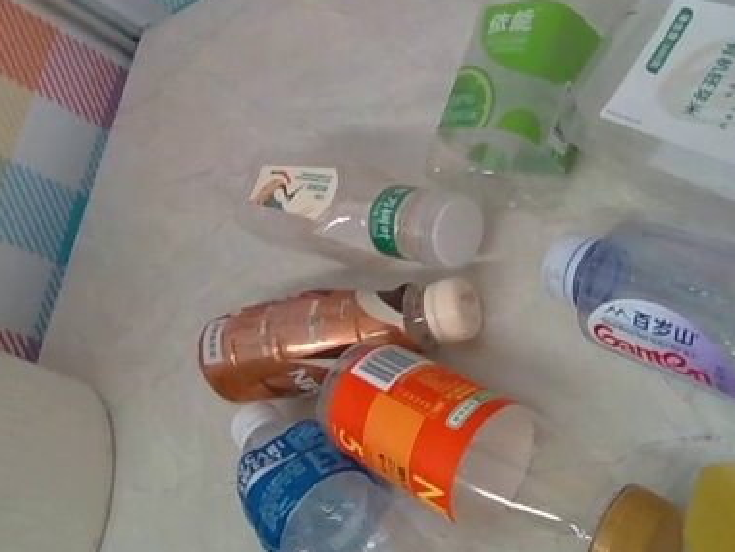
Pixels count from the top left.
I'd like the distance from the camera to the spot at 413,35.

approximately 51.9 cm

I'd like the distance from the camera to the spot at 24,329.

approximately 79.1 cm

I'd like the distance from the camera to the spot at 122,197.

approximately 73.3 cm

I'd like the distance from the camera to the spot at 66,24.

approximately 84.5 cm

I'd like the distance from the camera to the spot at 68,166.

approximately 84.2 cm

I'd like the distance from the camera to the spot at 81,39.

approximately 86.3 cm

